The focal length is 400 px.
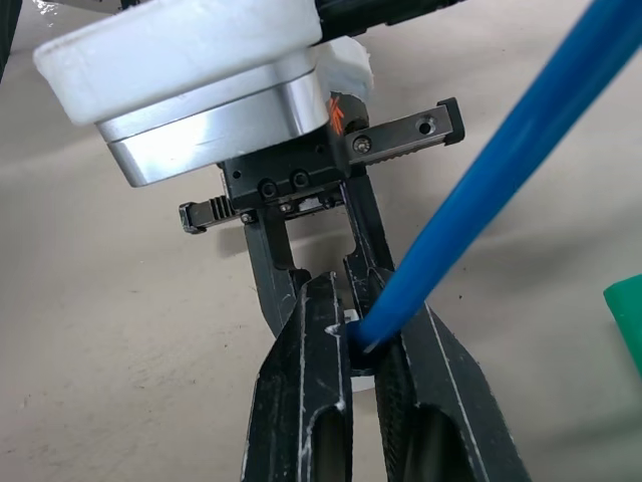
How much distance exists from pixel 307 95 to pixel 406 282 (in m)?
0.04

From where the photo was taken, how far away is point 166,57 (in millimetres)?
64

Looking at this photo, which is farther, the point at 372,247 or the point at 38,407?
the point at 38,407

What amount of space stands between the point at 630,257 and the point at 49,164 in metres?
0.28

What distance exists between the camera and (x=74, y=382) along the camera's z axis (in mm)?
166

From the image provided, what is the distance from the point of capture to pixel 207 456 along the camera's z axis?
143 mm

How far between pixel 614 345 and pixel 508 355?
1.33 inches

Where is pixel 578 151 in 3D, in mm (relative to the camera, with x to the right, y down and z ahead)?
(108, -37, 161)

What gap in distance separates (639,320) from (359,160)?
0.299 ft

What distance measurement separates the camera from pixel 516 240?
0.491 ft

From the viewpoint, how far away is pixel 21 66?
0.27 m

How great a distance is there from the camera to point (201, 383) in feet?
0.51

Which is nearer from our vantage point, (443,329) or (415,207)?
(443,329)

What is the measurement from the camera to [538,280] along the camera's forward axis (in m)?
0.14

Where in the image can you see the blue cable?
(501, 172)

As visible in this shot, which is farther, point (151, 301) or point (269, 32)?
point (151, 301)

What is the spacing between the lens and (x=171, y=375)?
6.22 inches

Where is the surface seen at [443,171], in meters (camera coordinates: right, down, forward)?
(0.055, -0.030, 0.169)
